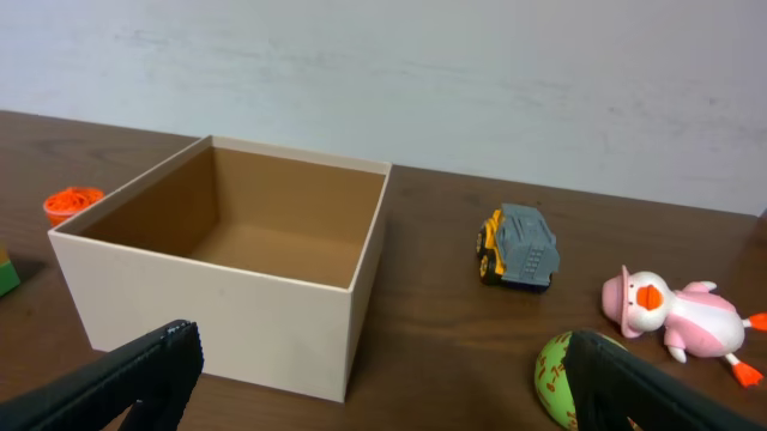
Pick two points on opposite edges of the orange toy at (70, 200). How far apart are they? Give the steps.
Real span ≈ 5.0 cm
Endpoints: (47, 214), (92, 188)
Apparent span = √((92 - 47)² + (214 - 188)²) = 52 px
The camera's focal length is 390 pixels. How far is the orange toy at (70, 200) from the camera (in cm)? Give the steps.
Depth = focal length × real span / apparent span = 390 × 5.0 / 52 = 37.5 cm
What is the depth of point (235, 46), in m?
0.54
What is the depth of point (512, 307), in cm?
36.2
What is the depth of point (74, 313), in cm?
30.3
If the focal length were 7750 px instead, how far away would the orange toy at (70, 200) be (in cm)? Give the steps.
Depth = focal length × real span / apparent span = 7750 × 5.0 / 52 = 745.2 cm
